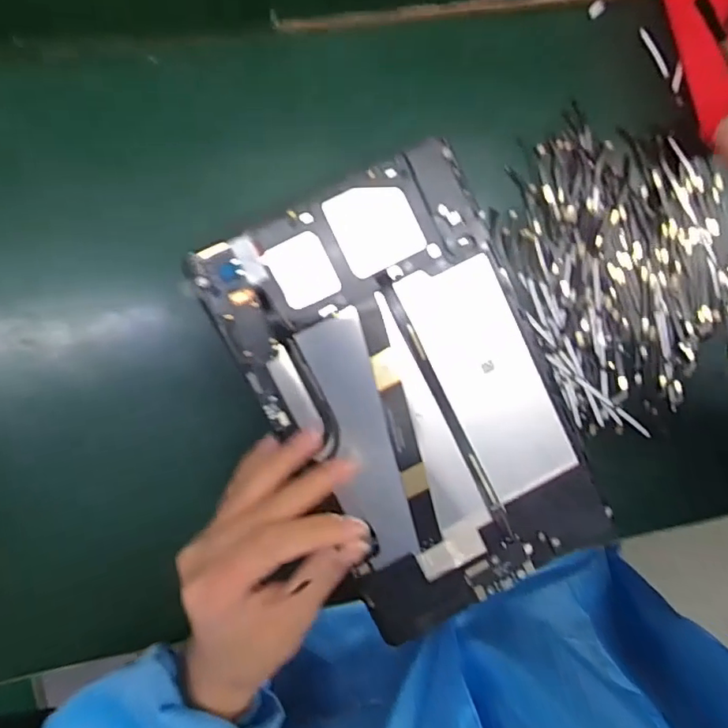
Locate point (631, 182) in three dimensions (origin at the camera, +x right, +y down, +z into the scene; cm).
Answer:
(17.6, -12.0, 36.9)

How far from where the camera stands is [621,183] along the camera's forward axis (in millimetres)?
367

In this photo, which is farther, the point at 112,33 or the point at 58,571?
the point at 58,571

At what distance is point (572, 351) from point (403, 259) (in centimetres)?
14.4

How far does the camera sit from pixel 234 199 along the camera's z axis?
36.0 cm

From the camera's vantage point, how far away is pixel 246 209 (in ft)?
1.19

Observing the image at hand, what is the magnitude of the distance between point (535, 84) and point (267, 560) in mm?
322

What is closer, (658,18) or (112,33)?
(112,33)

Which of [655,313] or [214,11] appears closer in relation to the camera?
[214,11]

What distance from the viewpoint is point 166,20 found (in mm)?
316

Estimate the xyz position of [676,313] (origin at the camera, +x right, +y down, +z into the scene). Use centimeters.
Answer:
(21.0, -3.4, 37.7)

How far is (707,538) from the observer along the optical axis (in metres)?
0.71

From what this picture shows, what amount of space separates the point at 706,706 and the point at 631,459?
0.15m

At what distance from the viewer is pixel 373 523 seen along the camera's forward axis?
308mm

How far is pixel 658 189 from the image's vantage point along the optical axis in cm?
36.9

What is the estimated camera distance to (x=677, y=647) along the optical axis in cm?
38.0

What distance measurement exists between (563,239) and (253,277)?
20.4 cm

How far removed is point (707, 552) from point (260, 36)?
770 millimetres

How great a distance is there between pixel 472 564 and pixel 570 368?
5.65 inches

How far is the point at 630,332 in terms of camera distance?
14.72 inches

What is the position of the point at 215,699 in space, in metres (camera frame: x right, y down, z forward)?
(-0.076, 0.173, 0.288)
